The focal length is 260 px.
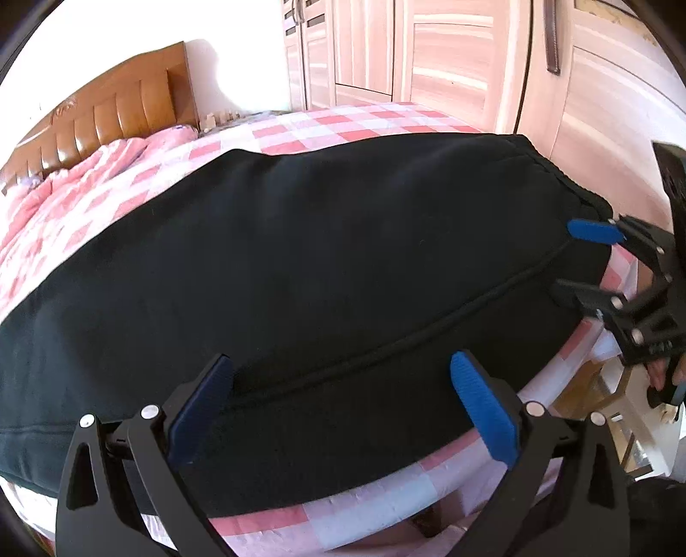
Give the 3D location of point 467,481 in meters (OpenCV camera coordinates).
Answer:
(0.059, 0.093, 0.086)

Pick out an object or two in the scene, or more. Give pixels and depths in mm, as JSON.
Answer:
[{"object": "checked bed", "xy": [343, 129], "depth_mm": 357}]

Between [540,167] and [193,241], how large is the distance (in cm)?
35.8

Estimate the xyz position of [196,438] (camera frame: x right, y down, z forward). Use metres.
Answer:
(-0.049, 0.053, 0.068)

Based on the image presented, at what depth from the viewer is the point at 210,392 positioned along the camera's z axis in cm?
8.7

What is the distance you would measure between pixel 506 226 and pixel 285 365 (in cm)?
18.1

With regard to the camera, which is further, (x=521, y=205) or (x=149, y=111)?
(x=149, y=111)

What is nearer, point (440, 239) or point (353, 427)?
point (353, 427)

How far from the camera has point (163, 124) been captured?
1038 mm

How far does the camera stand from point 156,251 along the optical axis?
0.176 m

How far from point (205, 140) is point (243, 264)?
0.381m

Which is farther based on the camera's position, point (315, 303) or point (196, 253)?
point (196, 253)

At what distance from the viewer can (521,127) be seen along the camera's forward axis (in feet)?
1.089

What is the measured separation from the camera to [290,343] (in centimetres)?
12.9

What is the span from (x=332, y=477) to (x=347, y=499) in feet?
0.042

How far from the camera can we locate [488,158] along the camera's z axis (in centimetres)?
21.9

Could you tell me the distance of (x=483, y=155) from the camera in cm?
22.0

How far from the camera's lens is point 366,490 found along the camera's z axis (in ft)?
0.281
